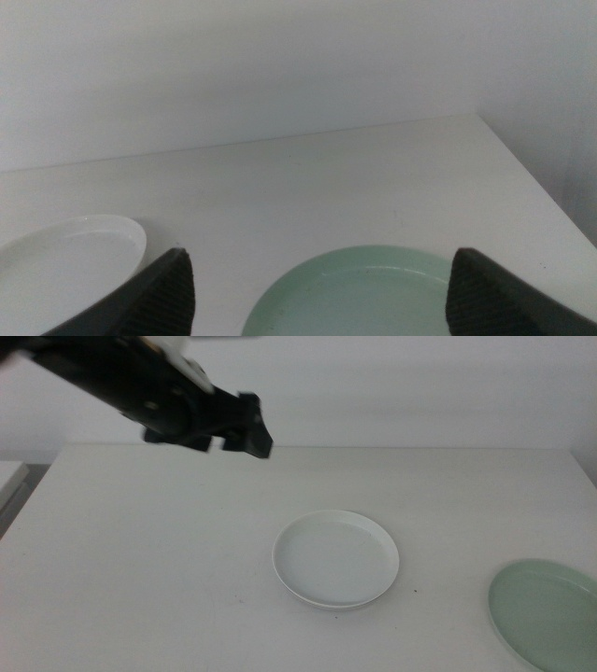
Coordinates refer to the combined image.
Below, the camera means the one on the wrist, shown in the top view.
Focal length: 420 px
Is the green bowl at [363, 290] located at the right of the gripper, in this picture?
Yes

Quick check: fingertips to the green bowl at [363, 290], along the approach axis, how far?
18.6 centimetres

